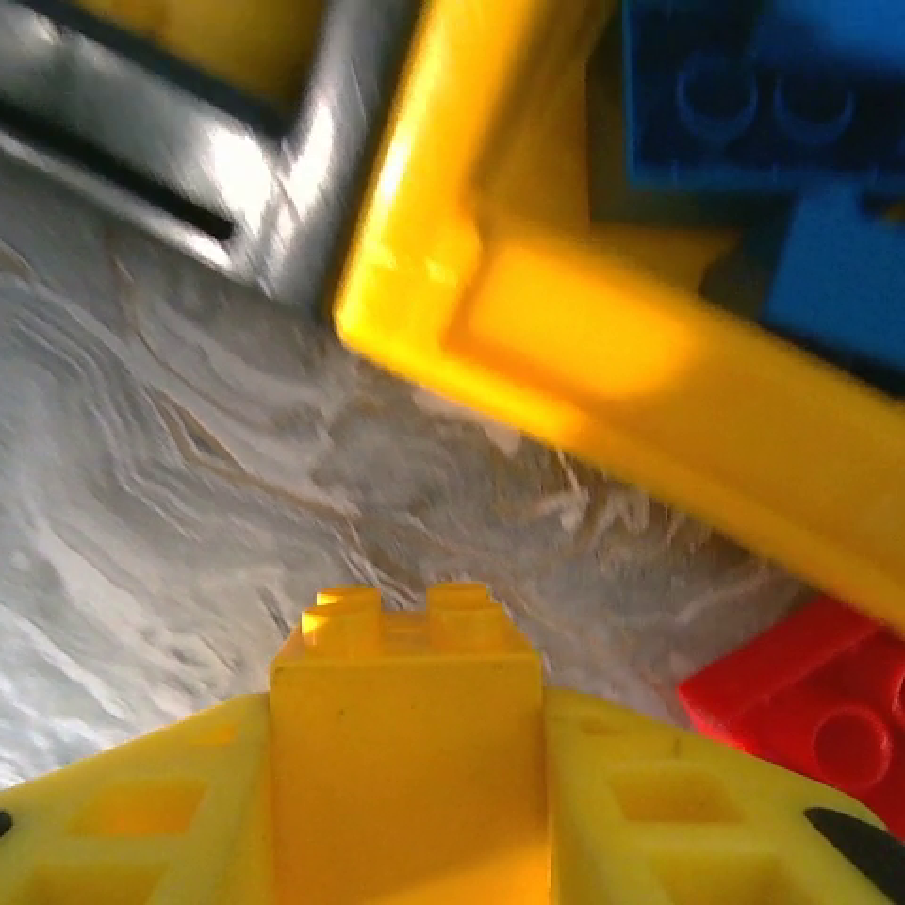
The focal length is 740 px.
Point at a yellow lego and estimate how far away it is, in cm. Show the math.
Position in the image: (400, 689)
Edge pixels: (270, 749), (543, 743)
Size in pixels = √((543 - 270)² + (749 - 743)²) = 273 px
Actual size ≈ 2.9 cm
Distance from the camera = focal length × actual size / size in pixels = 740 × 2.9 / 273 = 7.9 cm
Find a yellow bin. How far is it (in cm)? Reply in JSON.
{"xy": [641, 359], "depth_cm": 9.5}
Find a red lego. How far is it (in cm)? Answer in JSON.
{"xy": [849, 707], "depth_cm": 11.3}
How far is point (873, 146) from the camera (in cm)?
11.7
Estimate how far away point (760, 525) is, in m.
0.103
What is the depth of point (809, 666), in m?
0.121
